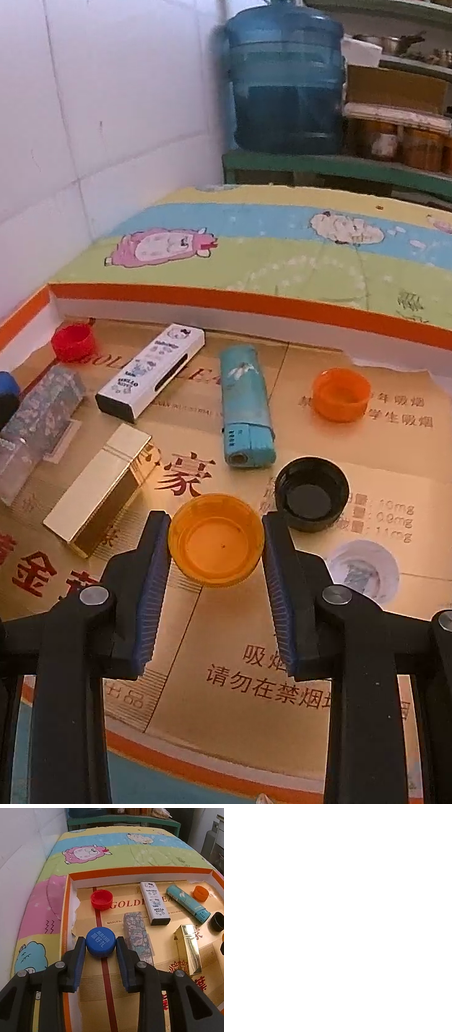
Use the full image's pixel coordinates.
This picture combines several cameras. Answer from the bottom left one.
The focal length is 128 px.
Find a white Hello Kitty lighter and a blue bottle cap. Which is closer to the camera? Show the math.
White Hello Kitty lighter: pixel (154, 902), depth ≈ 15.8 cm
Blue bottle cap: pixel (101, 941), depth ≈ 11.7 cm
Depths: 11.7 < 15.8
Closer: blue bottle cap
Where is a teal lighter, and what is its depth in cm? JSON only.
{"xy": [187, 905], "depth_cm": 15.6}
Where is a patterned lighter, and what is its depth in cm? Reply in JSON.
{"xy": [136, 931], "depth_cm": 12.4}
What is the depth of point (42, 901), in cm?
19.4
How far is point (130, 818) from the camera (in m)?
0.666
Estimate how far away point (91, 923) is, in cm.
16.0
